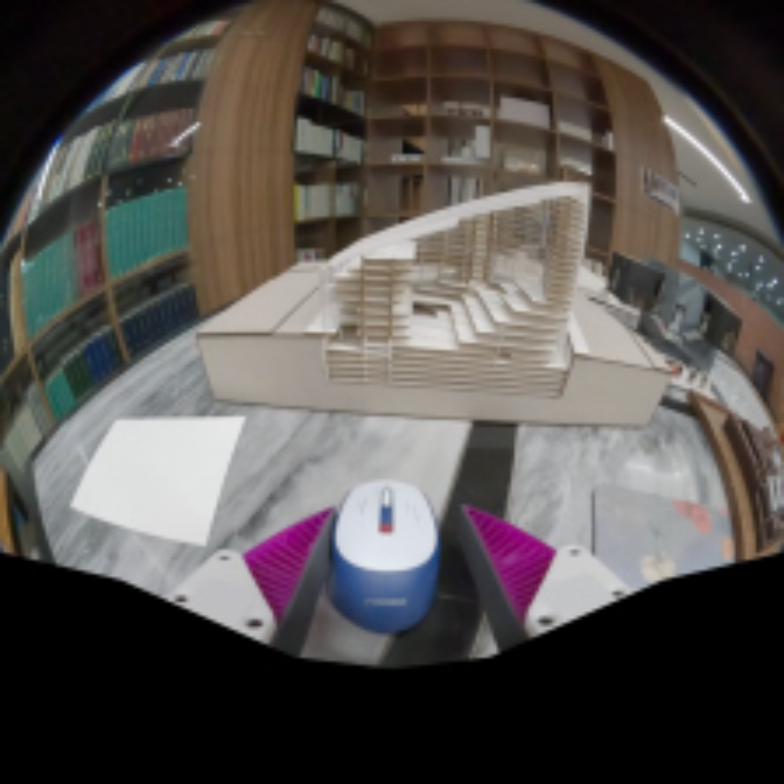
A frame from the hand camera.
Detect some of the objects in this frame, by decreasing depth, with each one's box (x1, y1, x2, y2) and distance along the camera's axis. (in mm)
- teal book: [154, 192, 172, 256]; 852 mm
- black computer monitor: [609, 252, 665, 312]; 434 mm
- white architectural model: [200, 182, 668, 424]; 292 mm

